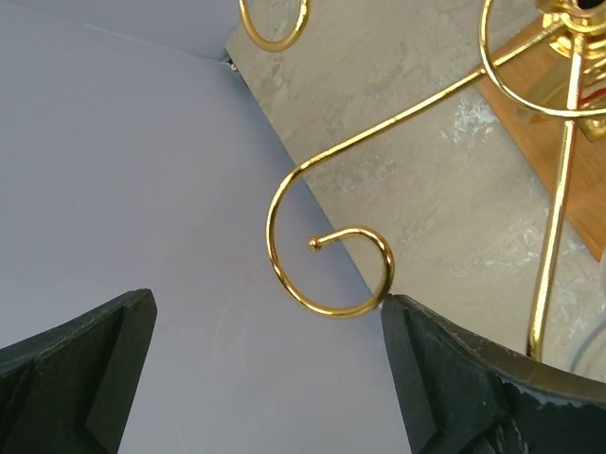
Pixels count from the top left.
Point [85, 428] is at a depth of 9.5 centimetres.
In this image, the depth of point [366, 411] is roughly 43.2 centimetres.
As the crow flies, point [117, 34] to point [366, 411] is 54.6 centimetres.
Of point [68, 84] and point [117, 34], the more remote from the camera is point [117, 34].
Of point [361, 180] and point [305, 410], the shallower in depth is point [305, 410].
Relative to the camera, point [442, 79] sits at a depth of 43.0 centimetres.
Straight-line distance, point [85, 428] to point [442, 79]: 43.9 centimetres.
